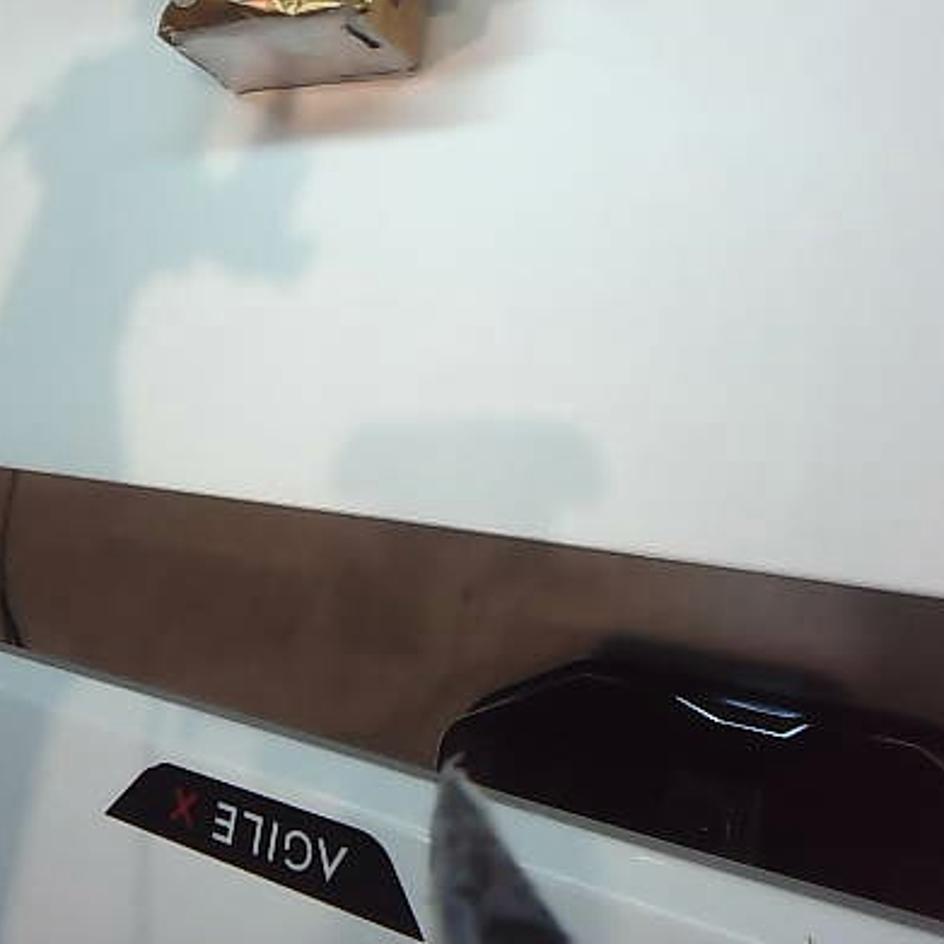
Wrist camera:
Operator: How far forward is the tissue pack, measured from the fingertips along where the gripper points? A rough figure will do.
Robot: The along-axis distance from the fingertips to the tissue pack works out to 367 millimetres.
